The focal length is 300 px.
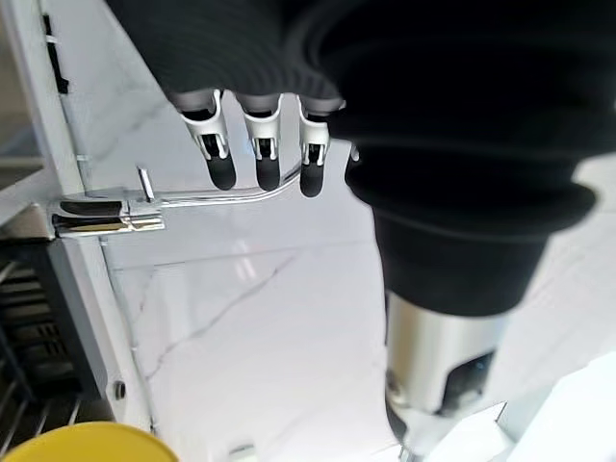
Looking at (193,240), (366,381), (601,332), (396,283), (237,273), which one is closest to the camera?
(396,283)

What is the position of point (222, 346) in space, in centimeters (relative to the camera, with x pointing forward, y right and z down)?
(60.6, -18.0, 19.8)

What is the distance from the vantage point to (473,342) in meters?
0.057

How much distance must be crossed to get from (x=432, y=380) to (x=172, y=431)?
773 millimetres

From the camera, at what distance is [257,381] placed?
2.245 ft

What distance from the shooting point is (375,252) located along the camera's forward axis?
0.644m

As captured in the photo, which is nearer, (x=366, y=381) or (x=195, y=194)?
(x=195, y=194)

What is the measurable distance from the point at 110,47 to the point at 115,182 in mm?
163

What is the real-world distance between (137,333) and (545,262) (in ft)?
3.462

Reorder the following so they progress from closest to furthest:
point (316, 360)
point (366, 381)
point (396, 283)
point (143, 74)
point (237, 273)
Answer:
1. point (396, 283)
2. point (143, 74)
3. point (237, 273)
4. point (316, 360)
5. point (366, 381)

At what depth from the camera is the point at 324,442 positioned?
899 millimetres

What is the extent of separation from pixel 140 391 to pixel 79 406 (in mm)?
243

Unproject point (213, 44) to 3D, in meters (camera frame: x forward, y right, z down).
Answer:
(0.064, -0.021, -0.044)

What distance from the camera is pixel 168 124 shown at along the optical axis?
1.343 ft

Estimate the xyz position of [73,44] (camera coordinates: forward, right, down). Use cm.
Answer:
(34.1, -27.5, -23.7)

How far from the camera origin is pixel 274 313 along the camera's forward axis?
0.618 metres

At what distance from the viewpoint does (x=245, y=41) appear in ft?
0.204

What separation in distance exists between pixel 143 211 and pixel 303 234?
295 mm

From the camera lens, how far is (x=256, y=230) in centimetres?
52.4

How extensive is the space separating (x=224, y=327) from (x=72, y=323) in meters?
0.298

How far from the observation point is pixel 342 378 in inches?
31.39

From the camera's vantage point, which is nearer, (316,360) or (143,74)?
(143,74)

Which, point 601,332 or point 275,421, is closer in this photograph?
point 275,421
